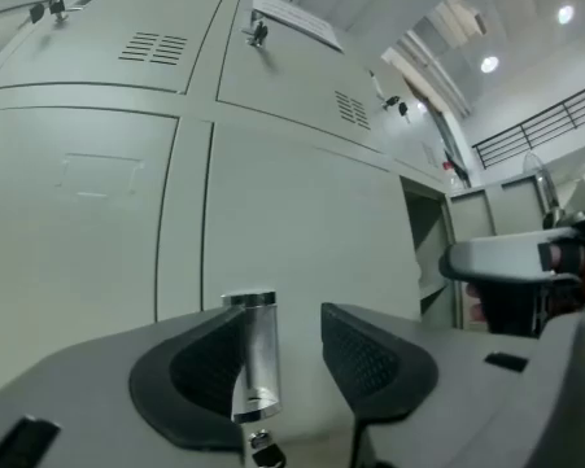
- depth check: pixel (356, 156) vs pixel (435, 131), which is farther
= pixel (435, 131)
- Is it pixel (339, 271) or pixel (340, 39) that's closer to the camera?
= pixel (339, 271)
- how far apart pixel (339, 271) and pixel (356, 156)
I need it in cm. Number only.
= 15.9
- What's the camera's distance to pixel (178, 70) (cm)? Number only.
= 14.3
